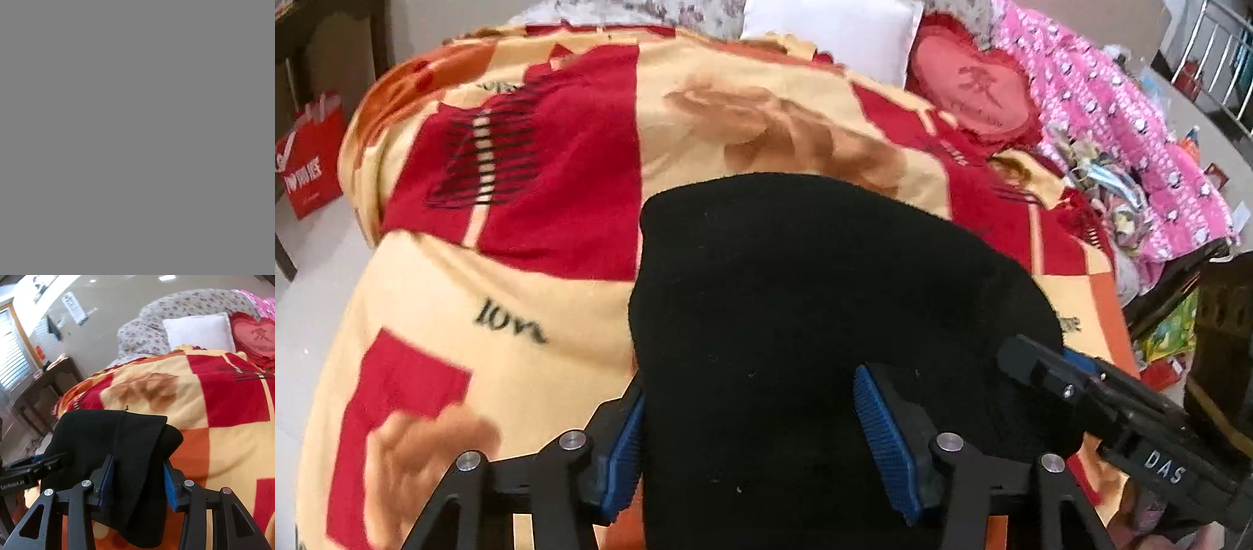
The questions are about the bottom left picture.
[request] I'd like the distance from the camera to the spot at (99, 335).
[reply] 122 centimetres.
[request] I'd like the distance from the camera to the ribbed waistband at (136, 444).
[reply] 11 centimetres.
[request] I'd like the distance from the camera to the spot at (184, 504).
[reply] 6 centimetres.
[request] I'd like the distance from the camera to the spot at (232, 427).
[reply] 18 centimetres.
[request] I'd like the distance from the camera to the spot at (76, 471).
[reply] 14 centimetres.
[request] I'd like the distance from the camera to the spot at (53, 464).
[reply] 13 centimetres.
